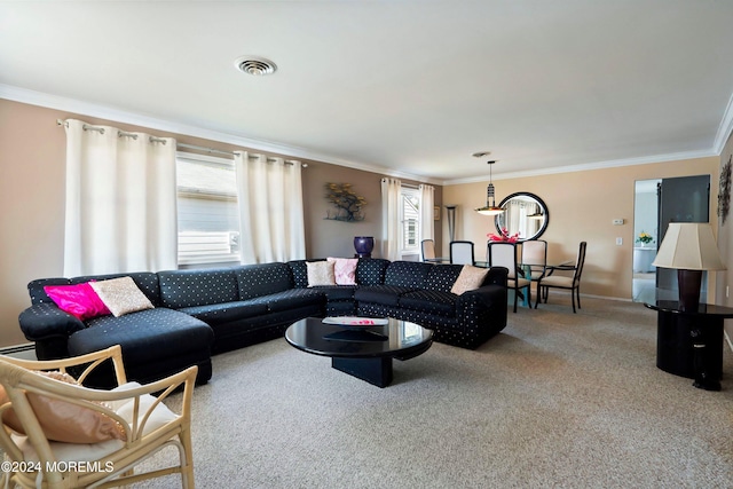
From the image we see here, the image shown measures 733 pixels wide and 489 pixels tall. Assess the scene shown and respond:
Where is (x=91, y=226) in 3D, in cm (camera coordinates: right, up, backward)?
(-271, 18, -318)

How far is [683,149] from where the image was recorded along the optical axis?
479 centimetres

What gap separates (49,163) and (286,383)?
9.87ft

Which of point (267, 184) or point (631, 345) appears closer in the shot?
point (631, 345)

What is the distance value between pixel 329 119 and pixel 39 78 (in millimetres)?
2442

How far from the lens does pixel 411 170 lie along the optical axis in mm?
6438

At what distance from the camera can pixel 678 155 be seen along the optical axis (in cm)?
498

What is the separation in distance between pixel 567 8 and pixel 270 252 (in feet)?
12.9

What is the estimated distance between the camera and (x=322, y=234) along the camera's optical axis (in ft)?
17.5

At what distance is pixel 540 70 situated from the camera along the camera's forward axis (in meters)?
2.50

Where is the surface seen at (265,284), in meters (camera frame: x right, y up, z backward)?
(-1.29, -0.51, -4.13)

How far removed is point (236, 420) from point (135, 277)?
6.79 feet

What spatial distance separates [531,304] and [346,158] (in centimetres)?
390

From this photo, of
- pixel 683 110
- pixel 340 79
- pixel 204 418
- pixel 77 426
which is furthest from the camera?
pixel 683 110

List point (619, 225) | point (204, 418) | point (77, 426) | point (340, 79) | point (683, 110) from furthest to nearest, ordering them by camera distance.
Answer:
point (619, 225) → point (683, 110) → point (340, 79) → point (204, 418) → point (77, 426)

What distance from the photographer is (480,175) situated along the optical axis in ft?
23.0

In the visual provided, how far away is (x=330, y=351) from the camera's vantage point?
2.21 metres

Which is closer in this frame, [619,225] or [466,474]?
[466,474]

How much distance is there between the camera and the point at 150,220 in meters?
3.56

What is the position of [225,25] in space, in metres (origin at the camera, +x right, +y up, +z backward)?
(-0.86, 1.32, -1.96)

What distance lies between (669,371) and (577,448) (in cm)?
162

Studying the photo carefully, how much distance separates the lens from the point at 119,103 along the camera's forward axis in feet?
10.3

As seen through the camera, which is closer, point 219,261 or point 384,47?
point 384,47
